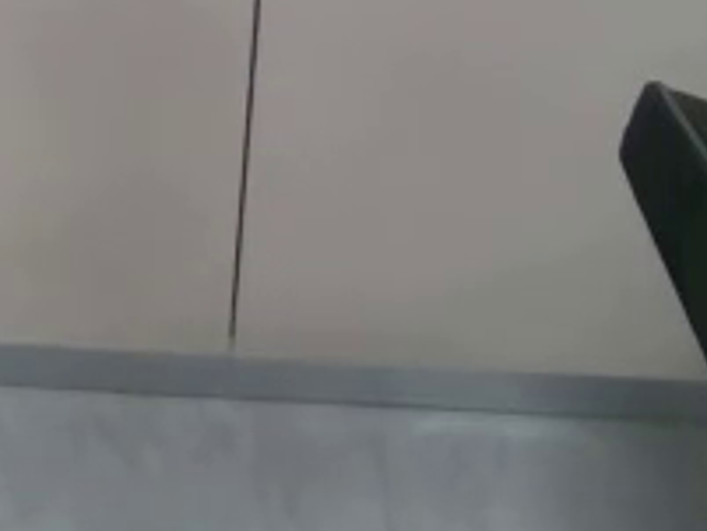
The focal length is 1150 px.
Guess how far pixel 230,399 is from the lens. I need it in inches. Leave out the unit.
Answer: 35.9
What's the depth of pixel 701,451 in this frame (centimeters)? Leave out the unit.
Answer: 94.5
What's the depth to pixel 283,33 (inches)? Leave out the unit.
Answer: 23.7
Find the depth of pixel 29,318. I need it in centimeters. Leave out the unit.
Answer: 75.9
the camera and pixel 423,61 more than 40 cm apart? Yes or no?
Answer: Yes.
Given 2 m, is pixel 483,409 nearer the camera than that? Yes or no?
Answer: Yes.
